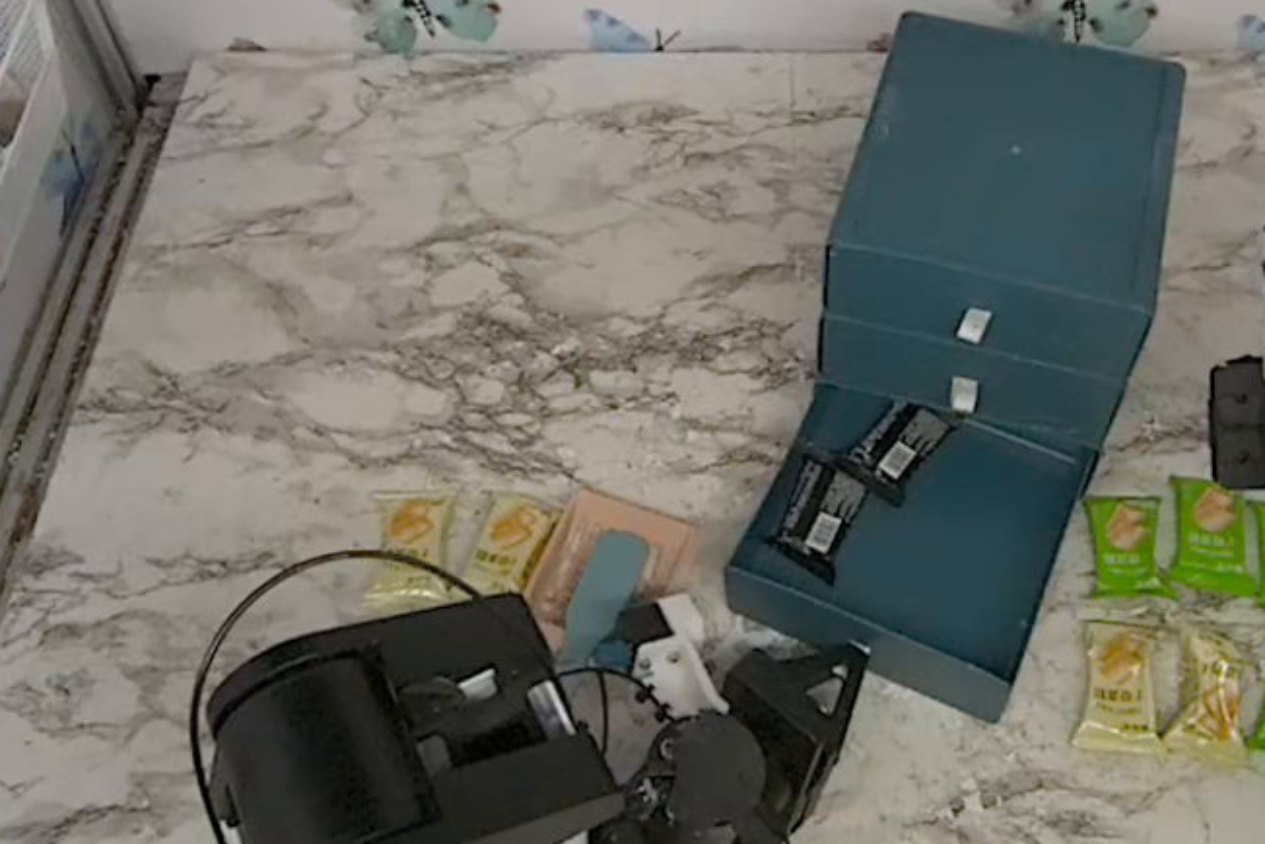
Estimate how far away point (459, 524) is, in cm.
97.5
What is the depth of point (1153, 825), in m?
0.858
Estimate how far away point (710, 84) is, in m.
1.231
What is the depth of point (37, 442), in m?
1.046
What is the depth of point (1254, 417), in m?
0.765
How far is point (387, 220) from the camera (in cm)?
114.2
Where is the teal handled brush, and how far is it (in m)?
(611, 584), 0.934 m
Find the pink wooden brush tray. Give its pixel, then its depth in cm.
(597, 557), 95.1 cm
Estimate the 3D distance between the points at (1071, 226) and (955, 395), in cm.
13.3
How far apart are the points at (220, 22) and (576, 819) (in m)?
0.895
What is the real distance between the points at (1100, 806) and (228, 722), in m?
0.550
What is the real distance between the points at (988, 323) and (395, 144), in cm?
56.0
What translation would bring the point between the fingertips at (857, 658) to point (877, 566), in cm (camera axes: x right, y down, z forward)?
1.7, -4.0, 6.5
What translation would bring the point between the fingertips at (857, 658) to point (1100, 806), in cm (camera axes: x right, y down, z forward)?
14.1, 8.0, -2.5
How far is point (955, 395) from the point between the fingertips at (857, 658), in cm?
16.9
